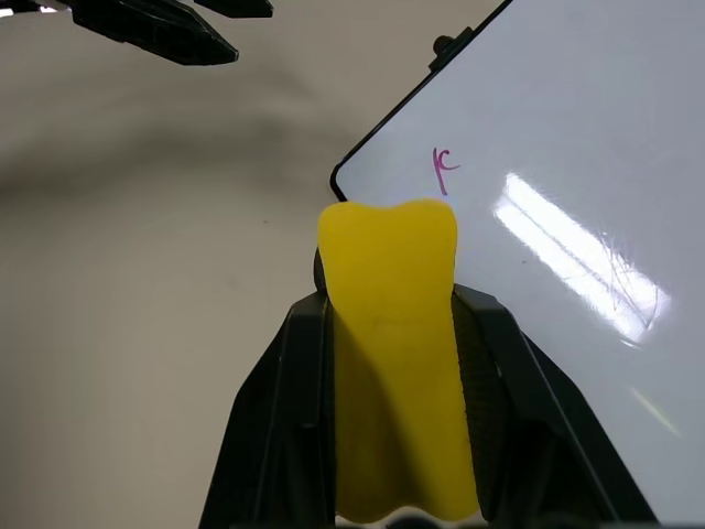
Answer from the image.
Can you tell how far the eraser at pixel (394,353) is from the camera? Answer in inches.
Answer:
Looks like 3.4 inches.
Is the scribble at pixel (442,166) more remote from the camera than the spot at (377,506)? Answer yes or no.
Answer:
Yes
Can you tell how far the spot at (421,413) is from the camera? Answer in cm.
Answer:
The depth is 8.3 centimetres.
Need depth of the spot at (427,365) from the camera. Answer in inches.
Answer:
It's about 3.4 inches away.
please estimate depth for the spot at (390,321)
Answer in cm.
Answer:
8.8 centimetres.
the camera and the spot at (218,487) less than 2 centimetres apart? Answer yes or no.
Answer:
No
